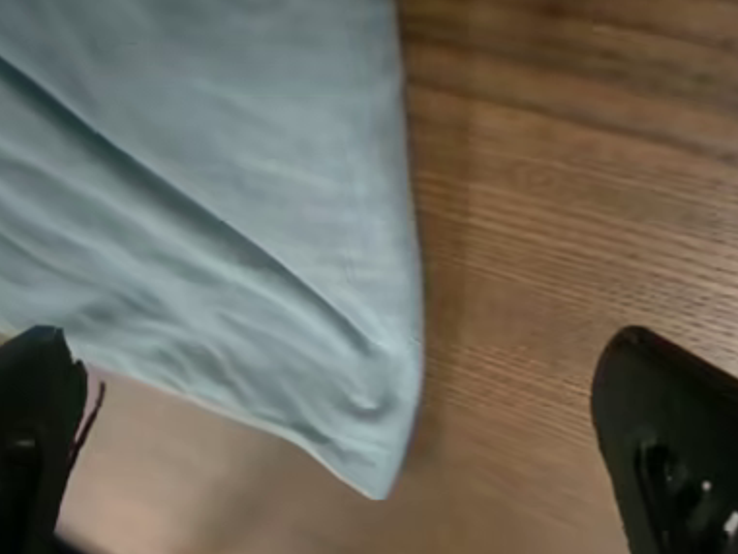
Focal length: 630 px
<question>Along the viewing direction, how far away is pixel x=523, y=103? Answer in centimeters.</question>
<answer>Somewhere near 14.1 cm.</answer>
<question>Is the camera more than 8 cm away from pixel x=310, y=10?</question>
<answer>Yes.</answer>
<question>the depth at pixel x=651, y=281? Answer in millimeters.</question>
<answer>146 mm or so.</answer>
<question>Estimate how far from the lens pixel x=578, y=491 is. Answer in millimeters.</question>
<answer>Pixel x=578, y=491 sits about 181 mm away.</answer>
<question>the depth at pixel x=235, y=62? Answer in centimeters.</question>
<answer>About 15.9 cm.</answer>
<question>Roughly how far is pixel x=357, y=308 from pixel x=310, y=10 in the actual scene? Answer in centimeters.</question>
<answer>approx 8.3 cm</answer>
